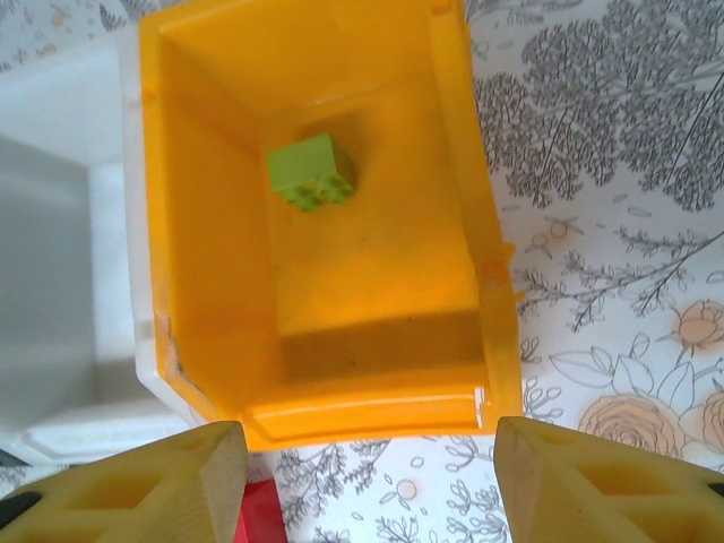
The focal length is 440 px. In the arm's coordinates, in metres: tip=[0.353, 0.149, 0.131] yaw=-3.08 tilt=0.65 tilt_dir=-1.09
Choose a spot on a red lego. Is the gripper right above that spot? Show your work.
Red lego: at (260, 515)
Spot straight below the gripper: (427, 395)
Offset right in the picture: about -0.085 m
Offset up in the picture: about -0.060 m
Picture right, in the arm's axes = (cos(yaw), sin(yaw)) = (cos(-3.08), sin(-3.08)) = (-0.998, -0.062)
Picture up, in the arm's axes = (-sin(yaw), cos(yaw)) = (0.062, -0.998)
Move = offset right * picture right + offset up * picture up = -0.085 * (-0.998, -0.062) + (-0.060) * (0.062, -0.998) = (0.081, 0.065) m
New position = tip + move = (0.353, 0.149) + (0.081, 0.065) = (0.434, 0.214) m
Length of the move = sqrt(0.081^2 + 0.065^2) = 0.104 m
Lined up (within 0.02 m)? 0.104 >= 0.02, so no
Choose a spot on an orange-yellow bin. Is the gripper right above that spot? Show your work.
Orange-yellow bin: at (454, 146)
Spot straight below the gripper: (427, 395)
Offset right in the picture: about 0.017 m
Offset up in the picture: about 0.080 m
Picture right, in the arm's axes = (cos(yaw), sin(yaw)) = (cos(-3.08), sin(-3.08)) = (-0.998, -0.062)
Picture up, in the arm's axes = (-sin(yaw), cos(yaw)) = (0.062, -0.998)
Move = offset right * picture right + offset up * picture up = 0.017 * (-0.998, -0.062) + 0.080 * (0.062, -0.998) = (-0.012, -0.081) m
New position = tip + move = (0.353, 0.149) + (-0.012, -0.081) = (0.341, 0.068) m
Length of the move = sqrt((-0.012)^2 + (-0.081)^2) = 0.082 m
Lined up (within 0.02 m)? 0.082 >= 0.02, so no
